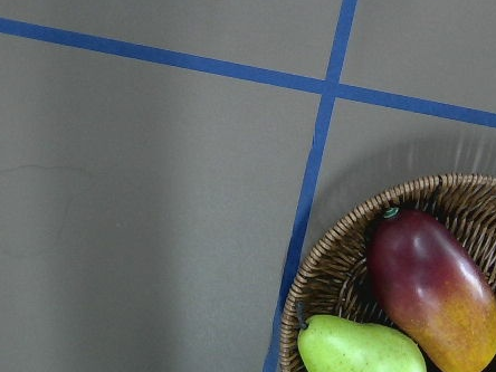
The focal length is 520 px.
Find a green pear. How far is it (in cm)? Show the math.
Location: (366, 369)
Endpoints: (305, 365), (425, 365)
Apparent size = 425 - 305 = 120 px
Actual size ≈ 7.4 cm
Distance from the camera = focal length * actual size / apparent size = 520 * 7.4 / 120 = 32.1 cm
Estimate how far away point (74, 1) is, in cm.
35.1
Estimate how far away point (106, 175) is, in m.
0.369
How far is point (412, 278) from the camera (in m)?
0.324
